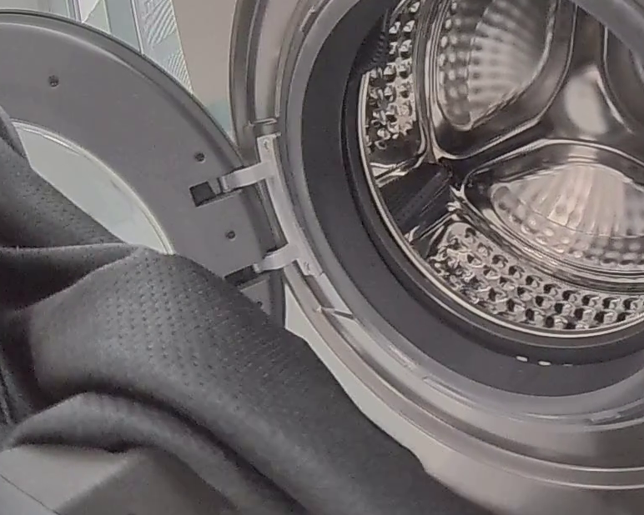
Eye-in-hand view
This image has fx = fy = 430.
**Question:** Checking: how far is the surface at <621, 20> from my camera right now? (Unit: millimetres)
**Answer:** 126 mm.

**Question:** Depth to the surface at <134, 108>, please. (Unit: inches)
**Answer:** 13.3 in.

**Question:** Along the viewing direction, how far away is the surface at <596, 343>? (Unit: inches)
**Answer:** 11.2 in.

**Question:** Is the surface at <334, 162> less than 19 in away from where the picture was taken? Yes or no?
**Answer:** Yes.

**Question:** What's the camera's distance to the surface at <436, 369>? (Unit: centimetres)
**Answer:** 35.1 cm.

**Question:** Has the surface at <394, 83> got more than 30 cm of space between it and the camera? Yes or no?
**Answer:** Yes.

